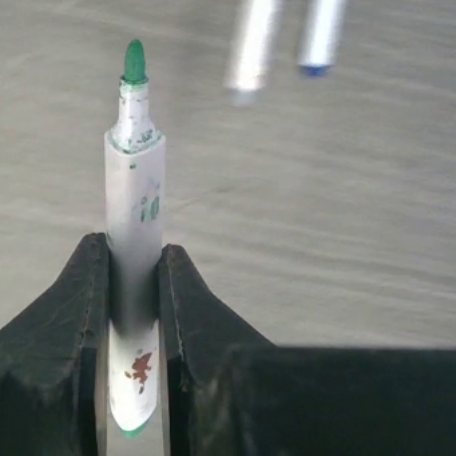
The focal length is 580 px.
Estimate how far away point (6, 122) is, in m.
0.24
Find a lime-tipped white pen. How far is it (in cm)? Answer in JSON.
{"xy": [133, 139], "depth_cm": 11.4}
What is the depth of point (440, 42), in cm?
22.8
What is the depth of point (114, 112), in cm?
24.2
